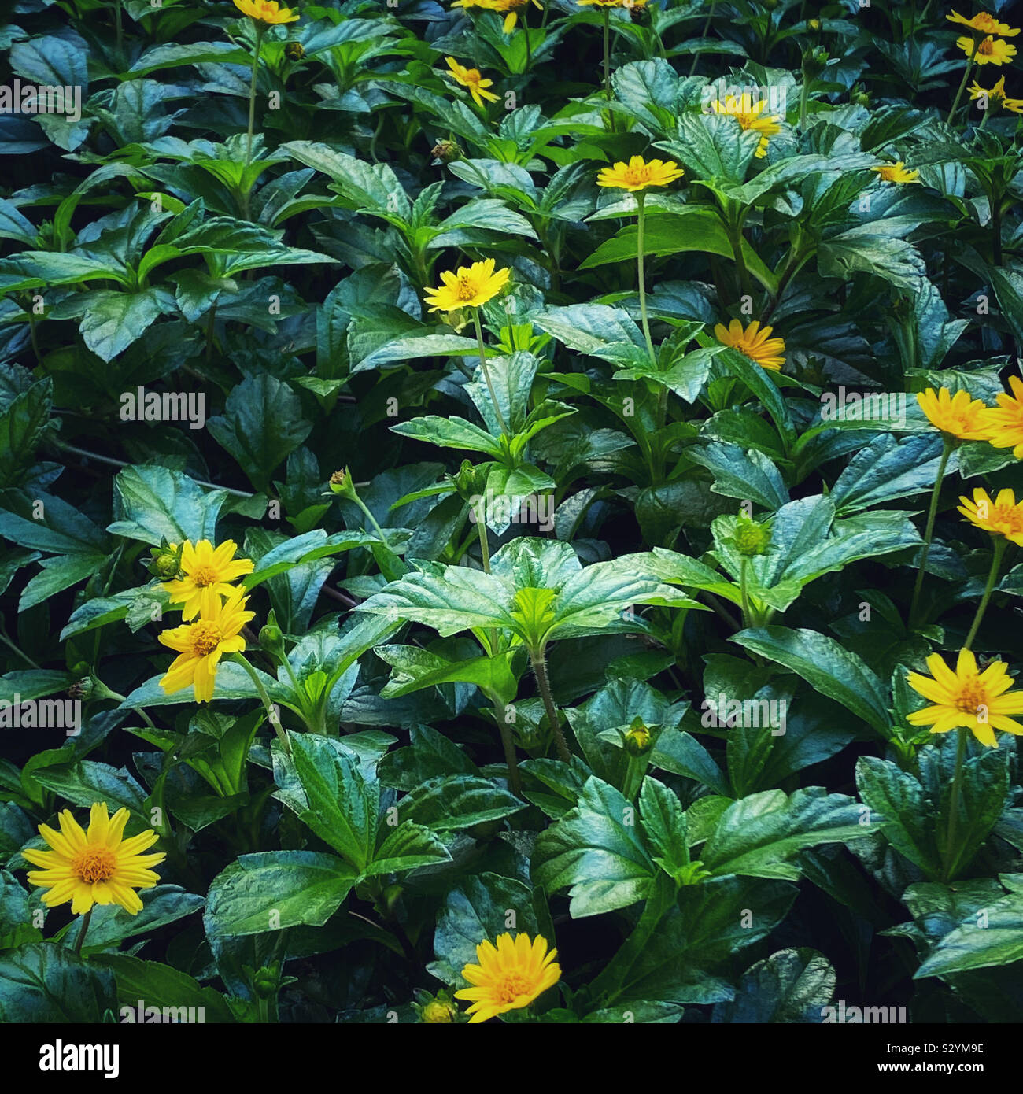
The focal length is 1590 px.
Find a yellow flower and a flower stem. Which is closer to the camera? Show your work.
Yellow flower: pixel (94, 863), depth ≈ 33.8 cm
Flower stem: pixel (929, 529), depth ≈ 37.6 cm
Depths: 33.8 < 37.6
Closer to the camera: yellow flower
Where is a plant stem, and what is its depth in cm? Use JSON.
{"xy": [252, 103], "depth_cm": 49.0}
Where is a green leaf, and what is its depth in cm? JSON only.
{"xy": [779, 830], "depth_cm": 32.5}
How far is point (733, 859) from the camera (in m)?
0.325
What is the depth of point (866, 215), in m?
0.454
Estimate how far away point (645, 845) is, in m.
0.331
